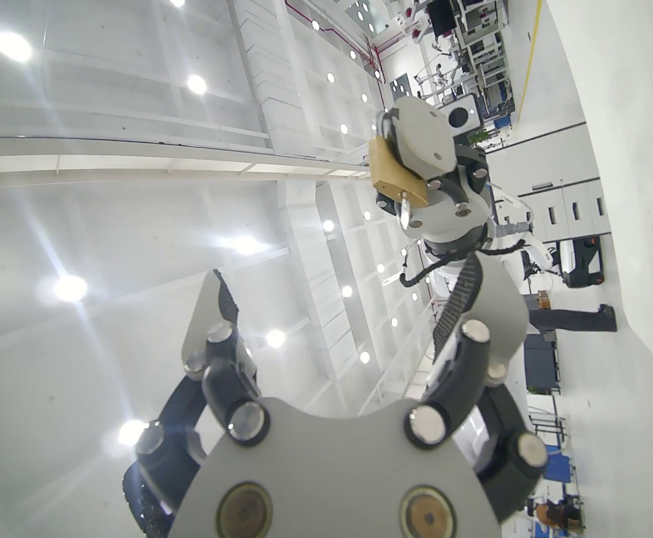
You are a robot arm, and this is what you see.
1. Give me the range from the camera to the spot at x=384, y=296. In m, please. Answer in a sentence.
It's 6.46 m away.
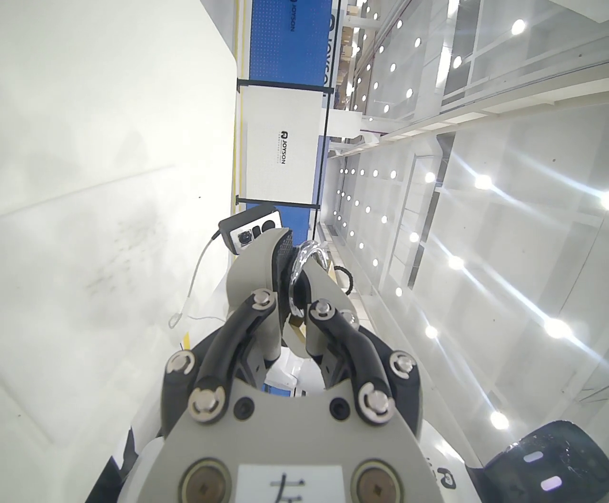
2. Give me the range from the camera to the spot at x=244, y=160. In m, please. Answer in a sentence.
It's 2.92 m away.
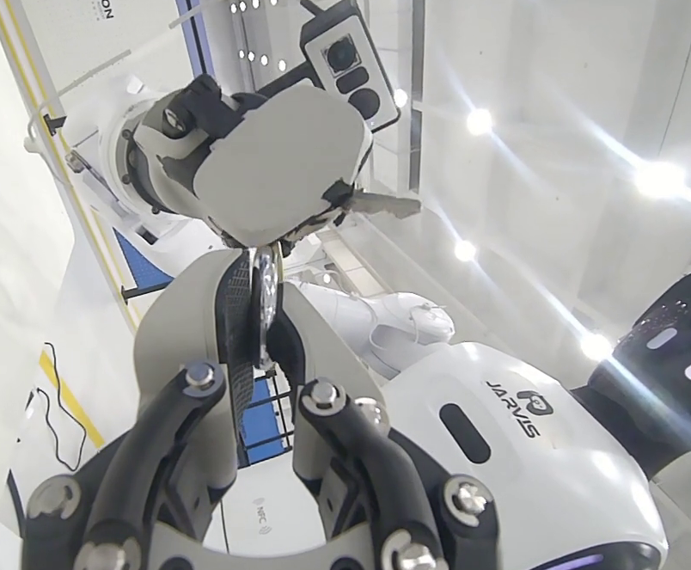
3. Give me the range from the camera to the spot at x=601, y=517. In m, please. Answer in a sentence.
It's 0.40 m away.
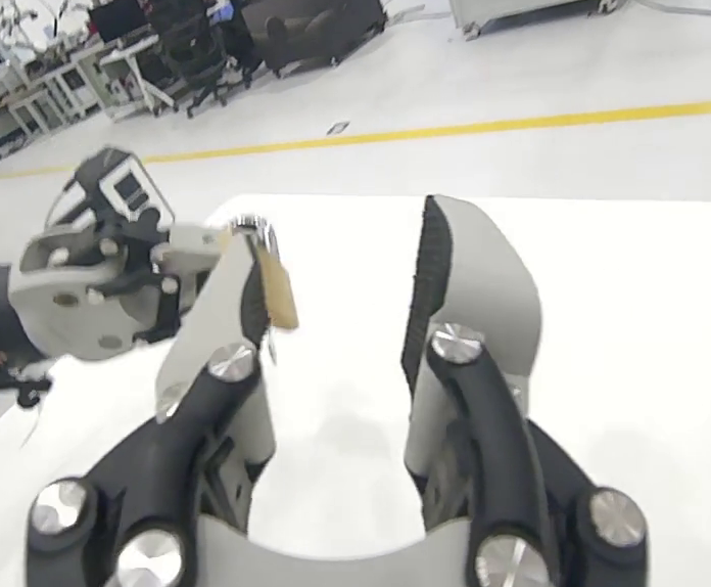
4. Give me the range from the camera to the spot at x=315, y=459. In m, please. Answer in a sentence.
It's 0.35 m away.
